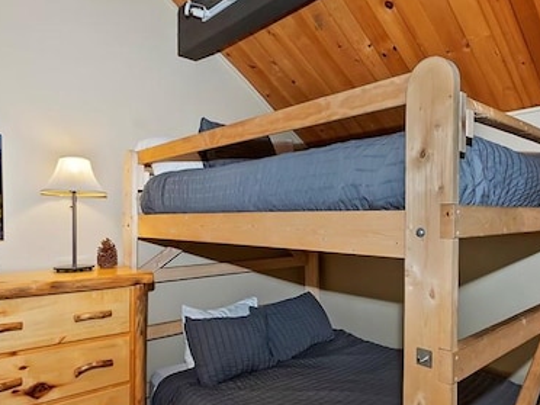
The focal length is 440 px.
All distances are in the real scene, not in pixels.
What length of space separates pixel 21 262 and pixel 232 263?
4.15 feet

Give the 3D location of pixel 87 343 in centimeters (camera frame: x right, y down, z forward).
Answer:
(-78, 61, 191)

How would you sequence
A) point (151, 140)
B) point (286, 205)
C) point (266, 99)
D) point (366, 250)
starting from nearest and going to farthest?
point (366, 250) → point (286, 205) → point (151, 140) → point (266, 99)

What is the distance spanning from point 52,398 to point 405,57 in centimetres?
232

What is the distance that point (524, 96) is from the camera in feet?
7.54

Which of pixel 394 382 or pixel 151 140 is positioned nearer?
pixel 394 382

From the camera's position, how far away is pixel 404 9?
2.09 m

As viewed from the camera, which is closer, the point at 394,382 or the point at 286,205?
the point at 286,205

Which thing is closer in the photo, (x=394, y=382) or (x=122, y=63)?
(x=394, y=382)

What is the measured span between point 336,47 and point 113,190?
1516 mm

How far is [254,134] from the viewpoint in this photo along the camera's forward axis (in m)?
1.61

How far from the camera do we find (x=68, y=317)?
1863mm

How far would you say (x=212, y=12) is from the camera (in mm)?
2471

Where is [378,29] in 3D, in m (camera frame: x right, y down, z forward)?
(0.57, -0.89, 2.26)

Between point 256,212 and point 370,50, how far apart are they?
4.38ft

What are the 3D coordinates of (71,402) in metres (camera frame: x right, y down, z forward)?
(-0.83, 0.85, 1.86)

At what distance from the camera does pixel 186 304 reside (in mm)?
2864

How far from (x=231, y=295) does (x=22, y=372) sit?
1.48 meters

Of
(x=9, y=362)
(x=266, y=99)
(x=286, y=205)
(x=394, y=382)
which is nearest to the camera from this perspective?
(x=286, y=205)

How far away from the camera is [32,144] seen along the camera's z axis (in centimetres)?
233

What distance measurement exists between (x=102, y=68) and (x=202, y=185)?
116 cm

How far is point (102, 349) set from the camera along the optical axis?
6.39ft

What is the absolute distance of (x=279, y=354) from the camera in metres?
2.46
